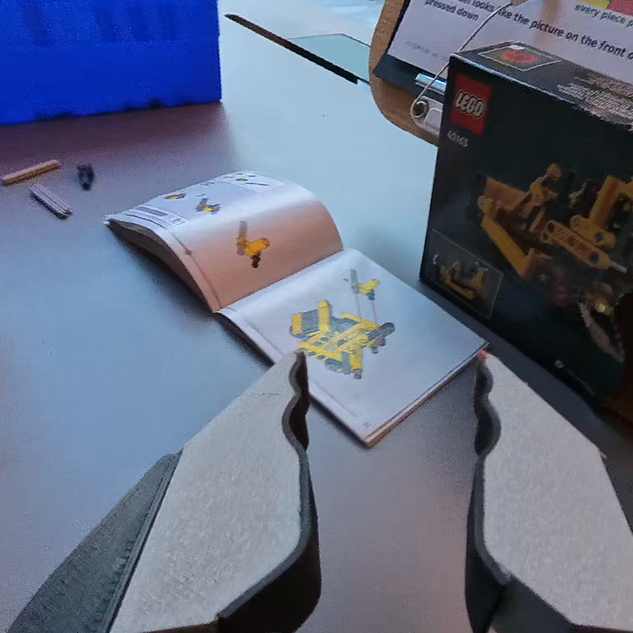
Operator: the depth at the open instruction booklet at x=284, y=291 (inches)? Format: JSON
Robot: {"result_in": 11.0}
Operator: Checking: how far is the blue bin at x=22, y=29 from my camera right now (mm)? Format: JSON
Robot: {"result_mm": 414}
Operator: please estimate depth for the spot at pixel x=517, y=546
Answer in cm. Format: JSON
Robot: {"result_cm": 6.4}
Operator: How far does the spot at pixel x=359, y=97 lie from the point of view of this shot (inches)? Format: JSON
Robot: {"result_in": 21.4}
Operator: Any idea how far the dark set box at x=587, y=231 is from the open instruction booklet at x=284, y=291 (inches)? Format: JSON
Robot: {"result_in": 6.4}
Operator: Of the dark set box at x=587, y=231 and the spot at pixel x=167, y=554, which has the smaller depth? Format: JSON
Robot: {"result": "spot at pixel x=167, y=554"}
